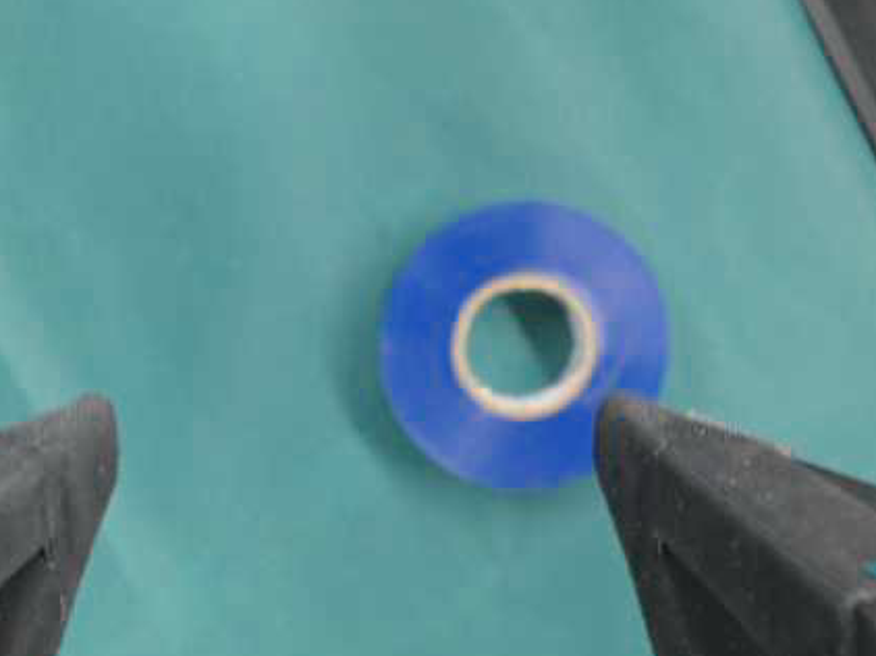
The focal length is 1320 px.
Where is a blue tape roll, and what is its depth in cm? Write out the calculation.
Position in the image: (505, 441)
Edge pixels: (426, 451), (614, 232)
Span in the image = sqrt((614 - 426)**2 + (451 - 232)**2) = 289 px
True span ~ 7.4 cm
Distance = focal length * true span / span in the image = 1320 * 7.4 / 289 = 33.8 cm
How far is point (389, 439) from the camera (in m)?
0.363
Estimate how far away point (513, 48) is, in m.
0.352
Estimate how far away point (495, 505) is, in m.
0.365
